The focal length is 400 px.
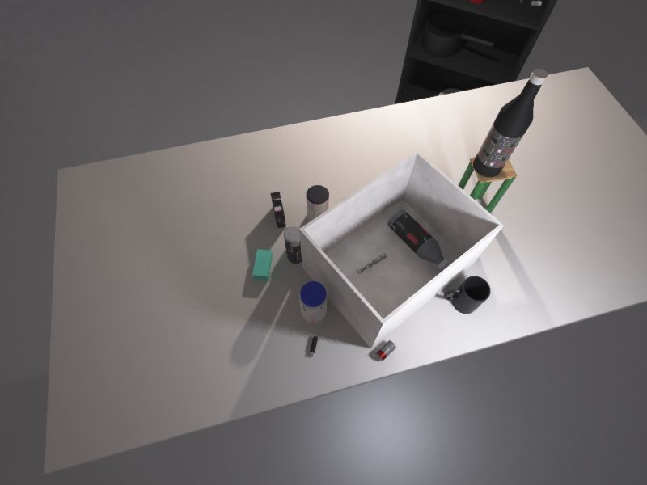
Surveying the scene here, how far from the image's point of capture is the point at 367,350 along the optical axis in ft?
3.469

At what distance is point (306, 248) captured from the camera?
102.4 cm

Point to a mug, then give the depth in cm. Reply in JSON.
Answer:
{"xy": [473, 290], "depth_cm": 111.4}

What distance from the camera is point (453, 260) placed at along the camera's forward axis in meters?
1.181

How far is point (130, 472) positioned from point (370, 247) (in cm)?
146.5

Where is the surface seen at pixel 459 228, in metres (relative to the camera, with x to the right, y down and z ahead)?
(0.380, -0.039, 1.124)

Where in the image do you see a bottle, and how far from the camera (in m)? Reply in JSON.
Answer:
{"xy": [509, 128], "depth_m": 0.931}

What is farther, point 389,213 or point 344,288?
point 389,213

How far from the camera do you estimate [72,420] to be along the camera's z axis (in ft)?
3.182

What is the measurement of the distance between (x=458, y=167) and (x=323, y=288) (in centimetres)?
68.2

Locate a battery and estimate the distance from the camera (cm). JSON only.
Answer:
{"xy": [386, 350], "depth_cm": 103.2}

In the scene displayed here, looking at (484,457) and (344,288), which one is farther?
(484,457)

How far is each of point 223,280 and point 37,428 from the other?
139.1cm

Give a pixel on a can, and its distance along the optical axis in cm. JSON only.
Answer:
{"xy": [316, 201], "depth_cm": 113.0}

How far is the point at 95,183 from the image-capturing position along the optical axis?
1.300 m

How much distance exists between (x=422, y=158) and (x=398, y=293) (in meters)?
0.378

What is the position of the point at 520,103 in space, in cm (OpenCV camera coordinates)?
(43.5, -30.8, 89.1)

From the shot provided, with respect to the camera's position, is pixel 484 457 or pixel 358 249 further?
pixel 484 457

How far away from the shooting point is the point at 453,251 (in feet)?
3.919

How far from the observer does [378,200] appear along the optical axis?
3.776ft

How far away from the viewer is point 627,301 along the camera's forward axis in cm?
112.9
